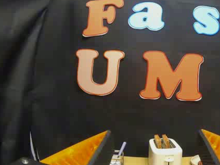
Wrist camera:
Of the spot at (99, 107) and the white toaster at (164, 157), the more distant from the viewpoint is the spot at (99, 107).
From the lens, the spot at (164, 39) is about 869 mm away.
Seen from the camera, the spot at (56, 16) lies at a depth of 1039 mm.
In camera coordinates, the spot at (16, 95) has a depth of 867 mm.
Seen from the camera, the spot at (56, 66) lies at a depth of 983 mm.
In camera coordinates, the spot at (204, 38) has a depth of 821 mm.
